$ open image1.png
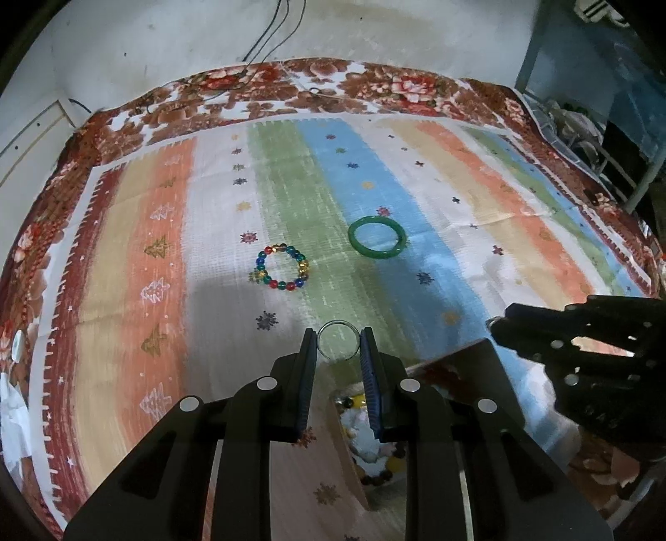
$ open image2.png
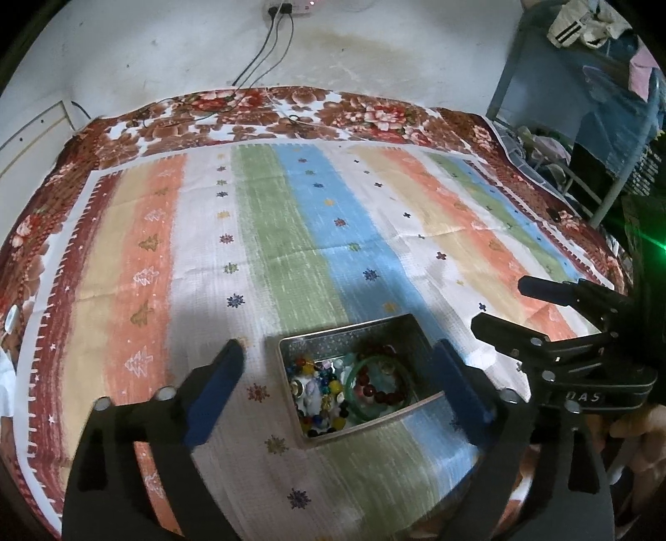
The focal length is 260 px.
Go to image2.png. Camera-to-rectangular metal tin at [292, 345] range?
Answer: 9.0 inches
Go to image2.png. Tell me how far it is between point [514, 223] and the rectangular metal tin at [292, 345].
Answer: 27.7 inches
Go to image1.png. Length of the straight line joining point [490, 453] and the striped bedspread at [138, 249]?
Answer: 16.1 inches
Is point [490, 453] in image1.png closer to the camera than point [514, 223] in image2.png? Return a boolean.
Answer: True
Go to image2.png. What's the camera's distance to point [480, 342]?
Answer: 12.6 inches
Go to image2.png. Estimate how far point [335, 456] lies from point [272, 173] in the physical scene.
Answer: 20.4 inches
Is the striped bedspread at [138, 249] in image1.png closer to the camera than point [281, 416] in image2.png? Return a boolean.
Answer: False
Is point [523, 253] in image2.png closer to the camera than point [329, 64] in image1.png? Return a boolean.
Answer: True
